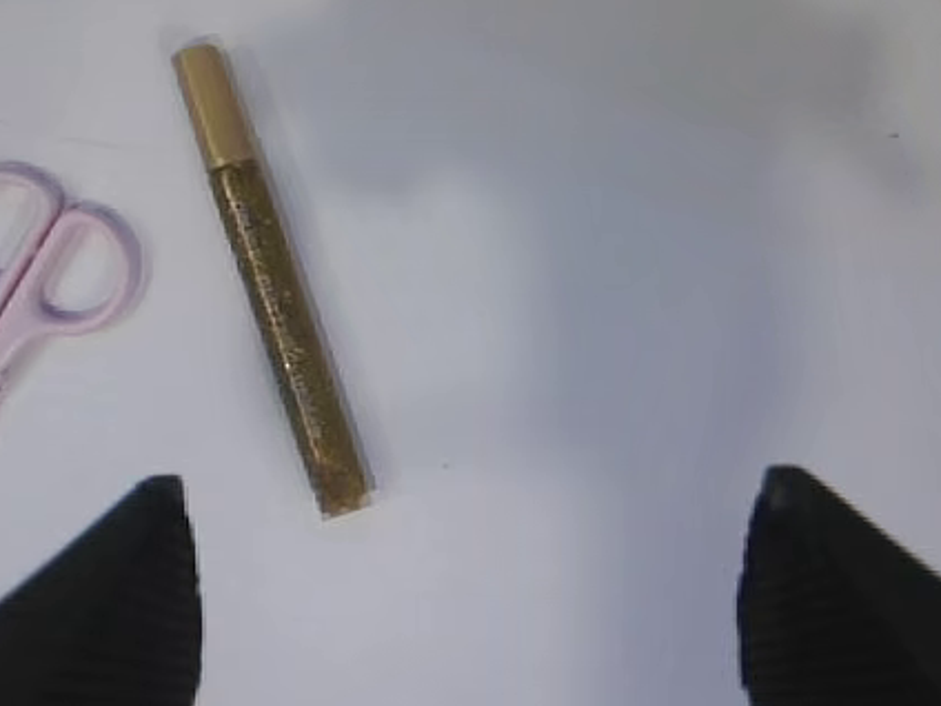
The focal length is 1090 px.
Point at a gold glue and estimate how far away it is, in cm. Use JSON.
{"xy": [274, 285], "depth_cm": 28.5}
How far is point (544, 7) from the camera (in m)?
0.29
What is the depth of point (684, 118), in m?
0.30
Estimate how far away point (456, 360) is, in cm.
29.8
